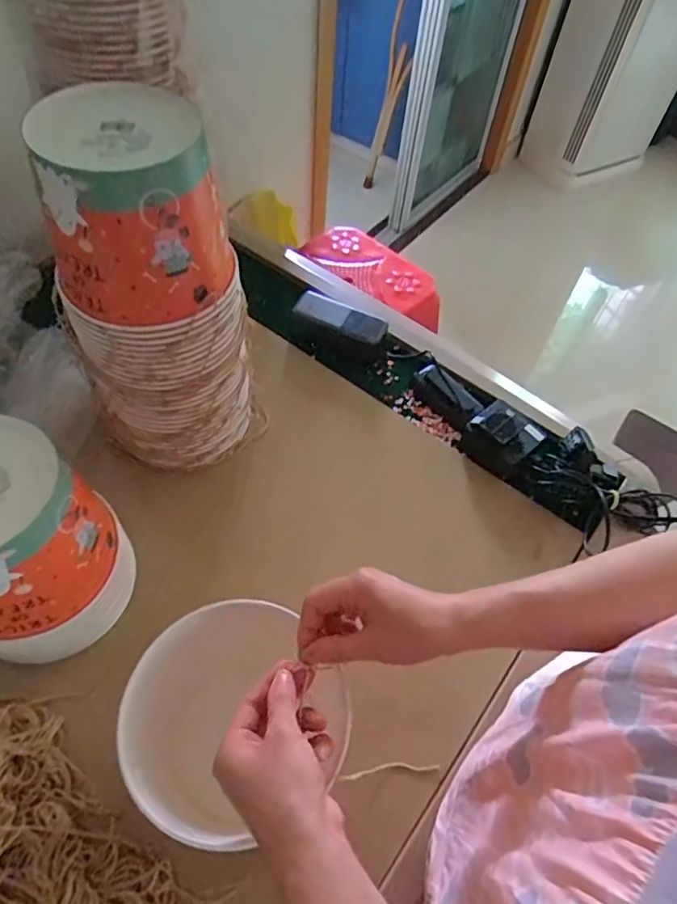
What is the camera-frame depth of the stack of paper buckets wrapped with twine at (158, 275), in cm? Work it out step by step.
Edges: (105, 82), (185, 468)
True span across the view ~ 39.1 cm
Span in the image = sqrt((185 - 105)**2 + (468 - 82)**2) = 394 px
Focal length ~ 570 px
Distance = focal length * true span / span in the image = 570 * 39.1 / 394 = 56.6 cm
